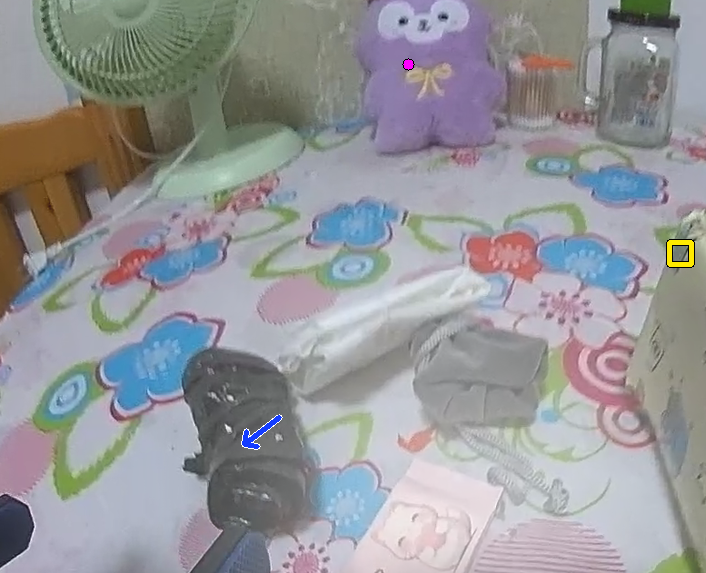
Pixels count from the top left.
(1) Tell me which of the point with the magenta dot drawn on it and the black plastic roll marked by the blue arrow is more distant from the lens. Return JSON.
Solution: {"value": "point with the magenta dot drawn on it"}
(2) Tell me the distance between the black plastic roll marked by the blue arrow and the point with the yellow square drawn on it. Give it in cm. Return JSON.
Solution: {"value_cm": 17.4}
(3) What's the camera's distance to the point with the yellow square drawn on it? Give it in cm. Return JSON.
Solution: {"value_cm": 16.7}
